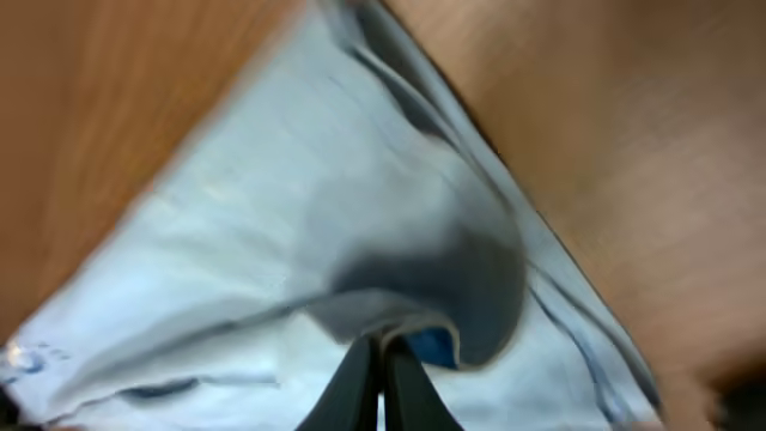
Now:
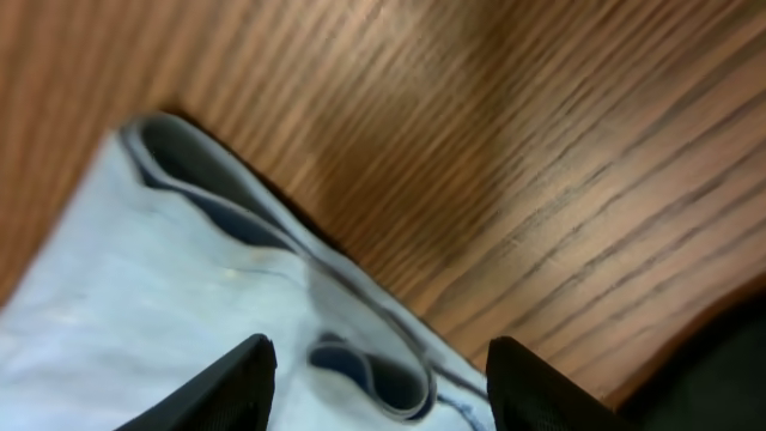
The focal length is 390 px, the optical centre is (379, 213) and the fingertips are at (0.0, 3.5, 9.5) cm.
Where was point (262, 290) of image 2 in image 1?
[415, 182]
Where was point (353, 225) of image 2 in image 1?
[507, 116]
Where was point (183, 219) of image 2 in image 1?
[367, 97]
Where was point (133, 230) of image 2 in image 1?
[315, 106]
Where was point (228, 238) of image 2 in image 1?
[401, 119]
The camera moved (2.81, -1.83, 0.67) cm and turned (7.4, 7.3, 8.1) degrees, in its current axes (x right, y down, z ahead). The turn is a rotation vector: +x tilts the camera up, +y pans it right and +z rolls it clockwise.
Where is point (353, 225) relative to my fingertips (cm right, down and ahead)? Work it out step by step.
In image 1: (507, 116)
Lens distortion: small
With the camera's turn undone = (507, 116) rotated by (-7.4, -7.3, -8.1) degrees = (441, 158)
Parallax in x = 441 - 353 = 88 px
Pixels from centre = 441 - 379 = 62 px
Depth = (focal length * move right - pixels from centre * move ahead) / parallax = (390 * 2.81 - 62 * 0.67) / 88 = (1095.9 - 41.54) / 88 = 1054.36 / 88 = 12.0 cm
Right of the camera = (x - centre x) * depth / focal length = (353 - 379) * 12.0 / 390 = -0.8 cm
Down from the camera = (y - centre y) * depth / focal length = (225 - 213) * 12.0 / 390 = 0.4 cm
Offset = (right, down, depth) - fingertips = (-0.8, 0.4, 12.0) - (0.0, 3.5, 9.5) = (-0.8, -3.1, 2.5) cm
If I closed now, would that point be between the fingertips? no
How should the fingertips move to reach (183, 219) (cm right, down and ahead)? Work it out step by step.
In image 1: (367, 97)
Lens distortion: small
With the camera's turn undone = (367, 97) rotated by (-7.4, -7.3, -8.1) degrees = (305, 155)
Parallax in x = 305 - 183 = 122 px
Pixels from centre = 305 - 379 = -74 px
Depth = (focal length * move right - pixels from centre * move ahead) / parallax = (390 * 2.81 - (-74) * 0.67) / 122 = (1095.9 - (-49.58)) / 122 = 1145.48 / 122 = 9.4 cm
Right of the camera = (x - centre x) * depth / focal length = (183 - 379) * 9.4 / 390 = -4.7 cm
Down from the camera = (y - centre y) * depth / focal length = (219 - 213) * 9.4 / 390 = 0.1 cm
Offset = (right, down, depth) - fingertips = (-4.7, 0.1, 9.4) - (0.0, 3.5, 9.5) = (-4.7, -3.4, -0.1) cm
If I closed now, would that point be between the fingertips? no
